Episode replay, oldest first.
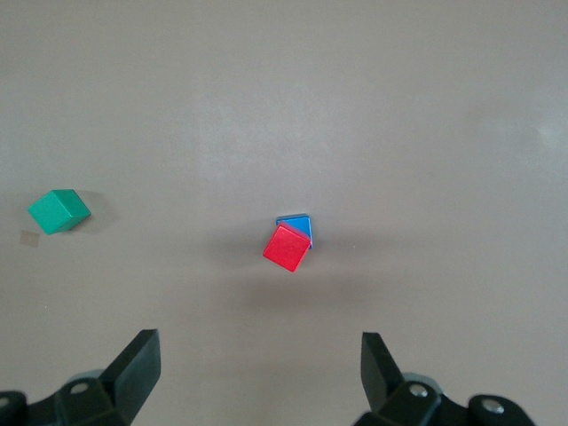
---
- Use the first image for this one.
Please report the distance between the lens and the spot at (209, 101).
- ~53.4 centimeters
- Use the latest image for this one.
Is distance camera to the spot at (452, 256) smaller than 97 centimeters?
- yes
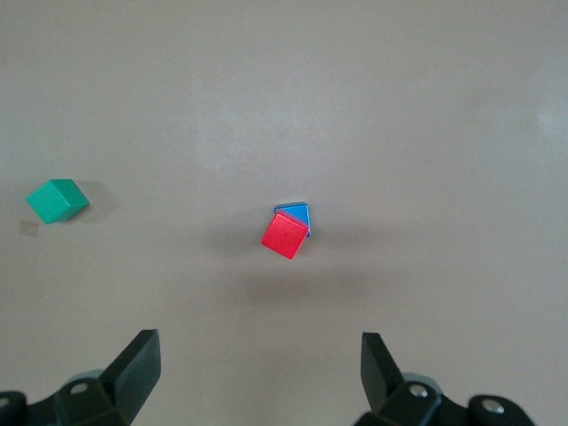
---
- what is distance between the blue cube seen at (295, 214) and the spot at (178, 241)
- ~20.2 centimeters
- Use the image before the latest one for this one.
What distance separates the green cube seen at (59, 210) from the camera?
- ~49.9 centimeters
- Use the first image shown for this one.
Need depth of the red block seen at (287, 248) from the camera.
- ~46.2 centimeters
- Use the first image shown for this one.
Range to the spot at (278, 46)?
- ~52.7 centimeters
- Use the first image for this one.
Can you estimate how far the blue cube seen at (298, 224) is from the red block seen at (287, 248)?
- ~5.6 centimeters
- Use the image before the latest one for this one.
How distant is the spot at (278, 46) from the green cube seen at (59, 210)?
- ~40.9 centimeters
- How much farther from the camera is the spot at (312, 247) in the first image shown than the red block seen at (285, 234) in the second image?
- 9.4 centimeters
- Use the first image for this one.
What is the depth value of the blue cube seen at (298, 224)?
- ~50.6 centimeters
